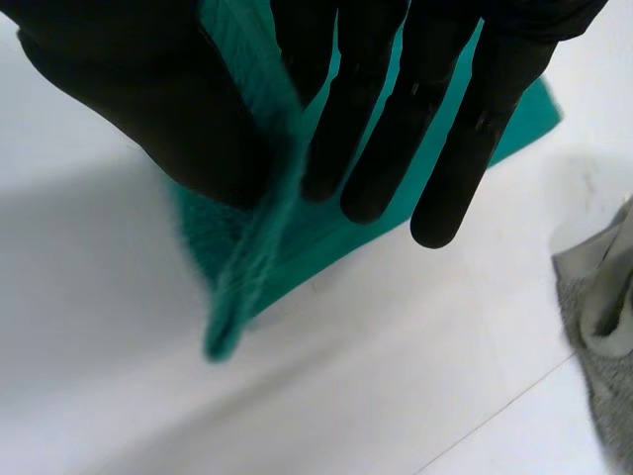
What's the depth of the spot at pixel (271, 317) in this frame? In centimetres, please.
20.3 centimeters.
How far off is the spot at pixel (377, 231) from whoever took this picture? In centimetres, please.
22.2 centimeters.
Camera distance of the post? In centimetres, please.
I can't find the post in this picture.
